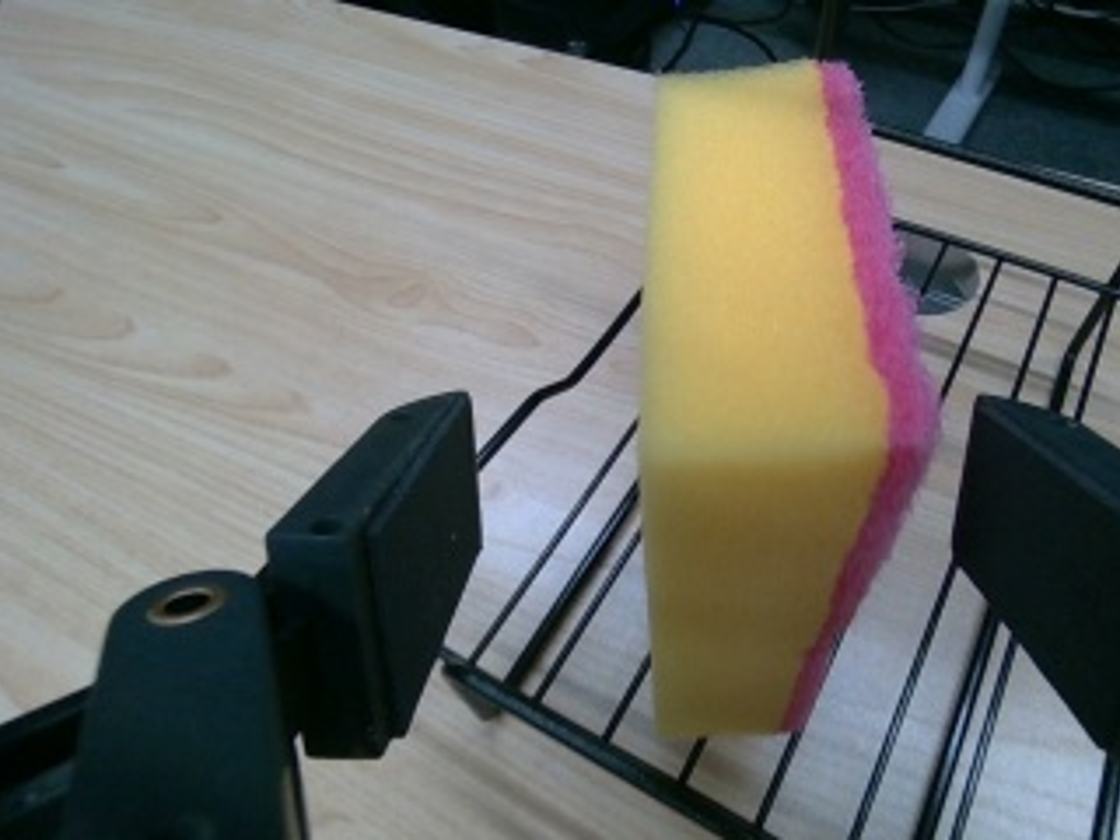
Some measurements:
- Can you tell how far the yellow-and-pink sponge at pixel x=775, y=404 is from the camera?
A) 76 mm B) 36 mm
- A) 76 mm
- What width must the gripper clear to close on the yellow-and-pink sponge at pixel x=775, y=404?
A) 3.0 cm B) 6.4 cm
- A) 3.0 cm
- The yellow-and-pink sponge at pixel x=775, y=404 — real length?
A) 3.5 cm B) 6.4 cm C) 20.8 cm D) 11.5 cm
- D) 11.5 cm
